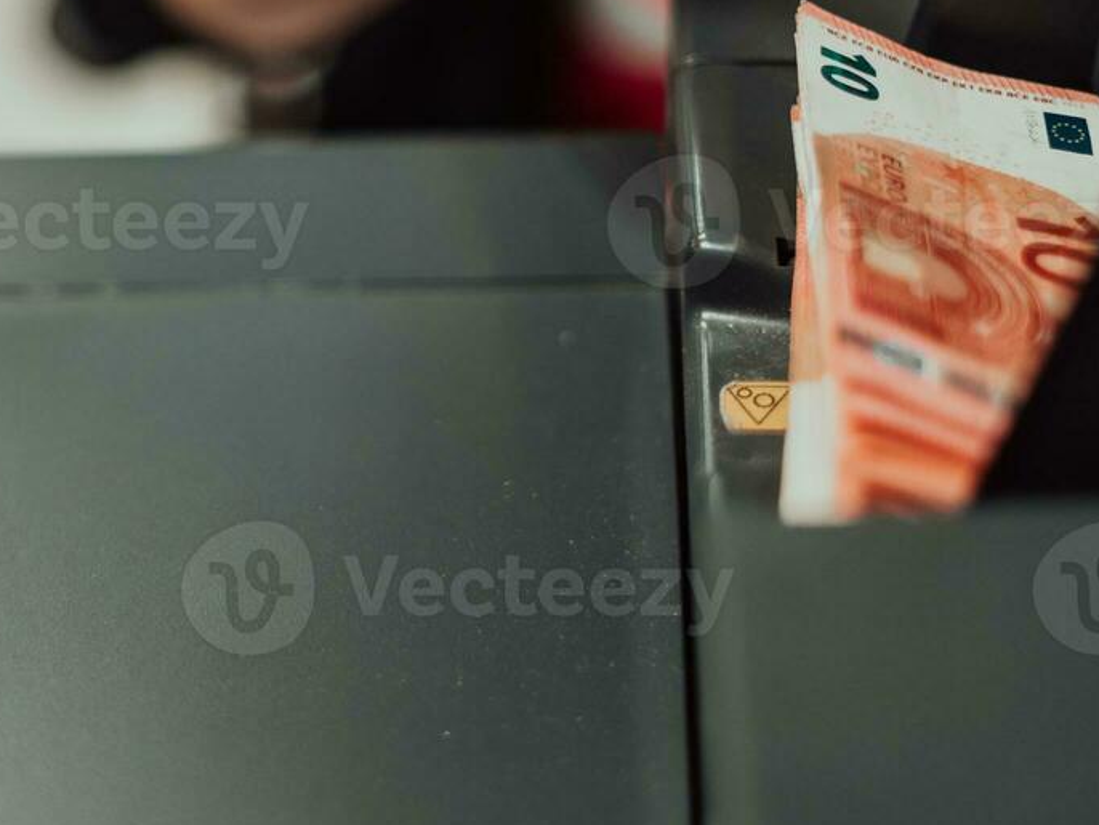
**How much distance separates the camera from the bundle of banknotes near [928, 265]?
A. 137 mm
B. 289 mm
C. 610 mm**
C

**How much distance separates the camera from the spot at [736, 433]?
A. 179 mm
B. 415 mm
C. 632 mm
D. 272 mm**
C

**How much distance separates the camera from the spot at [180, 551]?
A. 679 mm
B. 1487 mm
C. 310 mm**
A

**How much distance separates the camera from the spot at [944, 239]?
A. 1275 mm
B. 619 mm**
B

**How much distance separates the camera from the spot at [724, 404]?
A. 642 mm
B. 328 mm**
A

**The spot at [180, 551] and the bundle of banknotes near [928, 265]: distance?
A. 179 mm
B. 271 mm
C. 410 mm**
A

